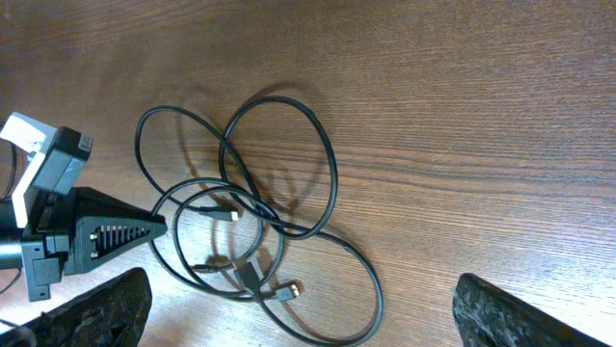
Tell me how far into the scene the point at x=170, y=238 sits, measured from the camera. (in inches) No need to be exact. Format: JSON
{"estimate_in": 16}
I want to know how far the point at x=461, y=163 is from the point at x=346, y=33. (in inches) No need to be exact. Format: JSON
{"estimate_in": 6}
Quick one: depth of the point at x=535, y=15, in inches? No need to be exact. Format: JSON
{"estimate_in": 8}
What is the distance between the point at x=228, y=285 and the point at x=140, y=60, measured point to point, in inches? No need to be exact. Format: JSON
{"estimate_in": 12}
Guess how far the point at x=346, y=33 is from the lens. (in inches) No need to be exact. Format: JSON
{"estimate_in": 10}
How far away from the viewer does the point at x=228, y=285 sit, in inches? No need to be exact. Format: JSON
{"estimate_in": 15}
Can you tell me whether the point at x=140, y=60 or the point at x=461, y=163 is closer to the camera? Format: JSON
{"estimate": "point at x=461, y=163"}
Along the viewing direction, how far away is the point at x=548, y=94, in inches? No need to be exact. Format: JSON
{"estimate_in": 8}
